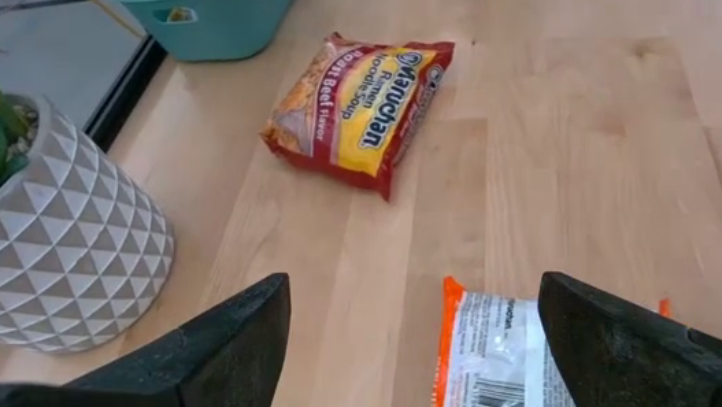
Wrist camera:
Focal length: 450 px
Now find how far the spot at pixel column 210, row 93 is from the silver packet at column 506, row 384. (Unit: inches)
around 14.7 in
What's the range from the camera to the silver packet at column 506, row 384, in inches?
around 7.7 in
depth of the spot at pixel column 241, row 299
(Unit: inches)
around 3.5 in
